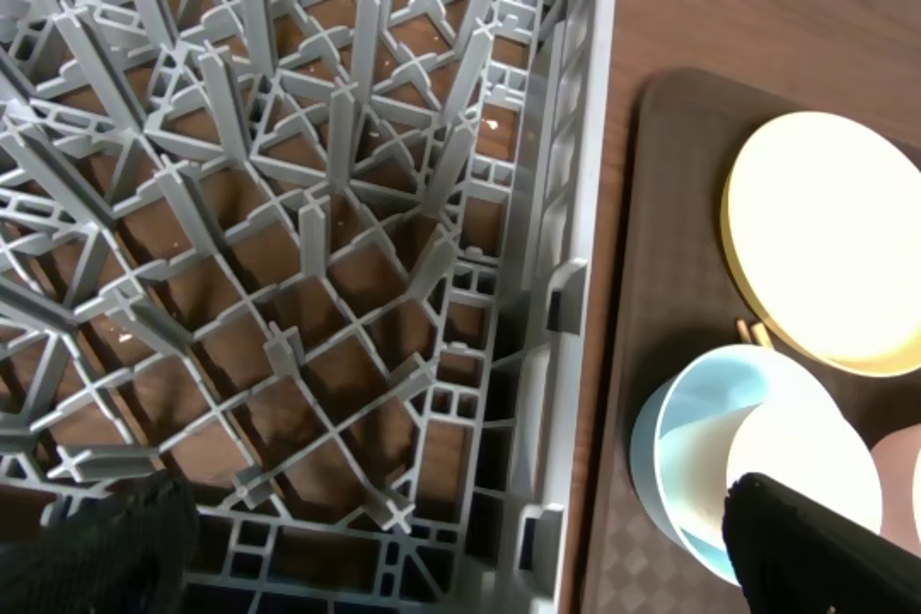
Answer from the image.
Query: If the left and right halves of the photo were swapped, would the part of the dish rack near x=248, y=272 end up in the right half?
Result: Yes.
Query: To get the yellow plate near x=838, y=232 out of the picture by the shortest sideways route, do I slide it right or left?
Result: Right.
